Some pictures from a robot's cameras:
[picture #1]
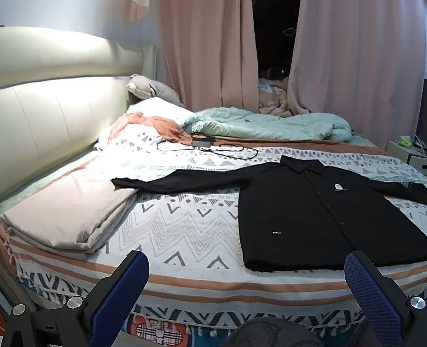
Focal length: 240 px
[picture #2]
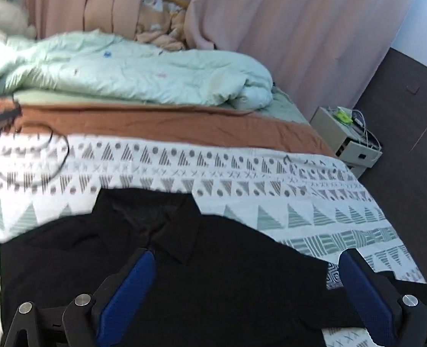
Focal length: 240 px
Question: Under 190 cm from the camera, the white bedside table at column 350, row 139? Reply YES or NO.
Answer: YES

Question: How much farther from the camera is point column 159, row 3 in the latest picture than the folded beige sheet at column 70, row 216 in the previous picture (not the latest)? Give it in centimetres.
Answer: 46.6 cm

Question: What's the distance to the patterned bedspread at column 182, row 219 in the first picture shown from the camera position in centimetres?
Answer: 57.4 cm

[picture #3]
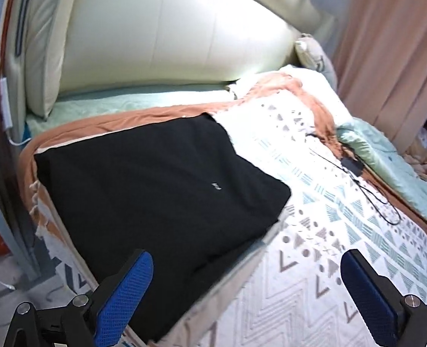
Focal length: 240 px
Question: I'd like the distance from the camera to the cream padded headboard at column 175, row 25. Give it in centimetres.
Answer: 55.1 cm

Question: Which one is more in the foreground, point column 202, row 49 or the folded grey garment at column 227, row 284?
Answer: the folded grey garment at column 227, row 284

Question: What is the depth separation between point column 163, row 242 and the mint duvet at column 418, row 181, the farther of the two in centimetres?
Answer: 85.4 cm

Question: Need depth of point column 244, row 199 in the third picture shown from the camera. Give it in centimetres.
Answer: 33.6 cm

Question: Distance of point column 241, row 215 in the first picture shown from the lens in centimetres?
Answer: 57.5 cm

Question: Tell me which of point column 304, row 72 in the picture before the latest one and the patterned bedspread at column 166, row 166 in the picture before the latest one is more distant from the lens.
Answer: point column 304, row 72 in the picture before the latest one

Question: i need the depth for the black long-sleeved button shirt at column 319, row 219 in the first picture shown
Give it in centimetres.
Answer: 54.5 cm

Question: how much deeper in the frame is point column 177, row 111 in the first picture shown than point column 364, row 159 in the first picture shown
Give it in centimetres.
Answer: 36.7 cm

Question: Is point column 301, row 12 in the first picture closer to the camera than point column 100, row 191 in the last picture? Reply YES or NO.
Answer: NO

